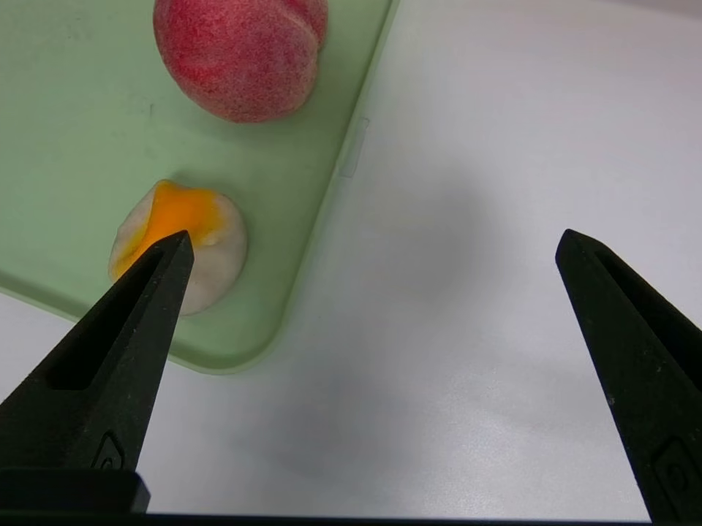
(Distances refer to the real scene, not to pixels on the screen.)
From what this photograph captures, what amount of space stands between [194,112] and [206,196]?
67 mm

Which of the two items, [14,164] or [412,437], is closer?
[412,437]

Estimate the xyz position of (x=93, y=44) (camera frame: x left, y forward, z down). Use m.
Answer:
(0.140, 0.251, -0.119)

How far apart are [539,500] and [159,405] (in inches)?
7.18

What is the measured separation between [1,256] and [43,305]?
0.040m

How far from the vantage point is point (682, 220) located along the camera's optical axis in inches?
8.49

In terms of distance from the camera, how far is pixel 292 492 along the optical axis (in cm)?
22.0

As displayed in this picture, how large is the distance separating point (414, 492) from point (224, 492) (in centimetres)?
9.0

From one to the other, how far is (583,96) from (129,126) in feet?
0.743

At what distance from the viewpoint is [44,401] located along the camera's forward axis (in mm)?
67

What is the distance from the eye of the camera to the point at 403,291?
8.84 inches

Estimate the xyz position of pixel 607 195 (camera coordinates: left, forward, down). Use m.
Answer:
(-0.116, 0.220, -0.031)

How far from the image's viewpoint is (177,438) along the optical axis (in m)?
0.228

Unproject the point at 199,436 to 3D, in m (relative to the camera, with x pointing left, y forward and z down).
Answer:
(0.074, 0.227, 0.085)

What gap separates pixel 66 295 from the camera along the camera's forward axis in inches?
9.43

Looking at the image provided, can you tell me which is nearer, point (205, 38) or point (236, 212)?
point (205, 38)

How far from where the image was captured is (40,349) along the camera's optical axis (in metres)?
0.240

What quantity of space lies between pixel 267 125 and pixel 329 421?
0.148 m

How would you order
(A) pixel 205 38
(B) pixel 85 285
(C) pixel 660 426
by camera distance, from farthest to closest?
(B) pixel 85 285 → (A) pixel 205 38 → (C) pixel 660 426

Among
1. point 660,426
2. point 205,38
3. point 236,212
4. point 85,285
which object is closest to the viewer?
point 660,426

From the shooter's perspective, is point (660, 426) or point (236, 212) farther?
point (236, 212)

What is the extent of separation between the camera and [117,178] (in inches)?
9.55

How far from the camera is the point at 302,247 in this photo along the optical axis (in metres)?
0.230
